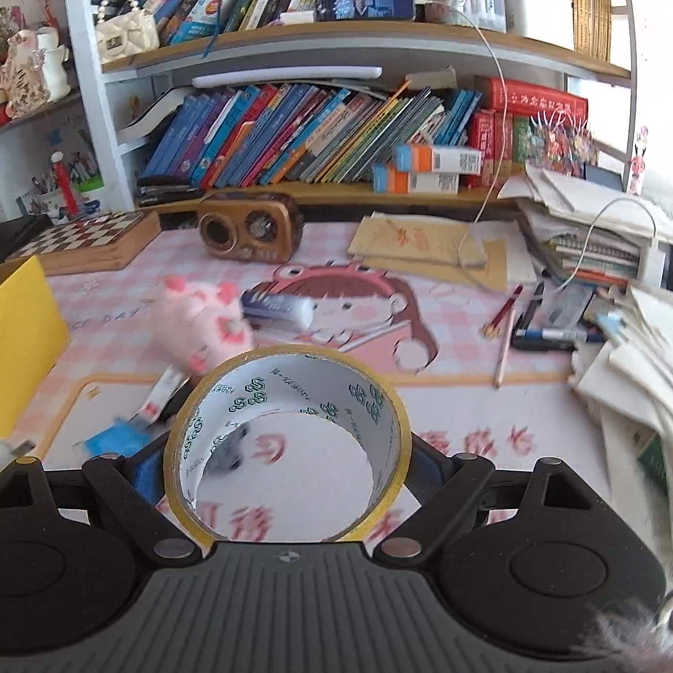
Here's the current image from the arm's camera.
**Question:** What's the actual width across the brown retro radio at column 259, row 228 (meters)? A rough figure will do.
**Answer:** 0.09 m

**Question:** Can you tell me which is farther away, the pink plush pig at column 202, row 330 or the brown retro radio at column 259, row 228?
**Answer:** The brown retro radio

